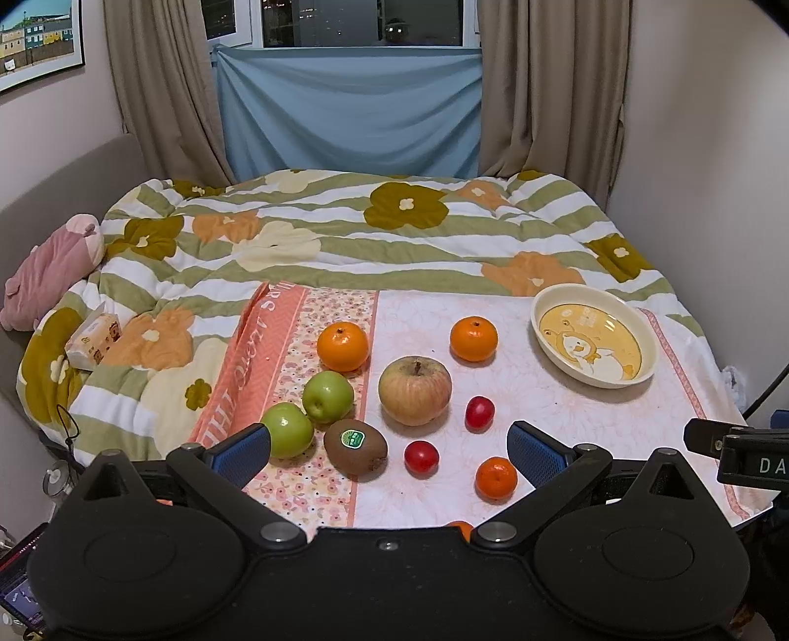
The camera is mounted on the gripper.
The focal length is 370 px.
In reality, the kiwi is 60 millimeters wide.
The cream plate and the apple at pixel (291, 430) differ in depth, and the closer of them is the apple.
